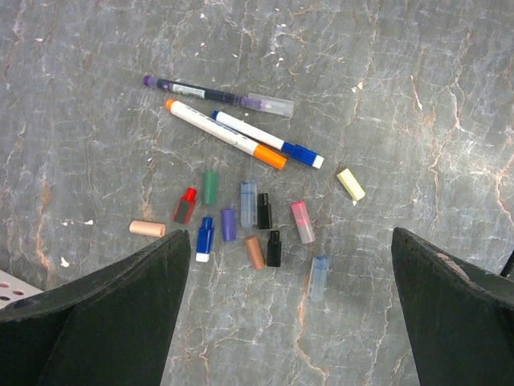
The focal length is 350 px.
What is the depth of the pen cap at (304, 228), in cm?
33.3
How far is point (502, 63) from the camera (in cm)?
32.6
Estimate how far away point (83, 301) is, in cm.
7.6
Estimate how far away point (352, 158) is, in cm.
33.1
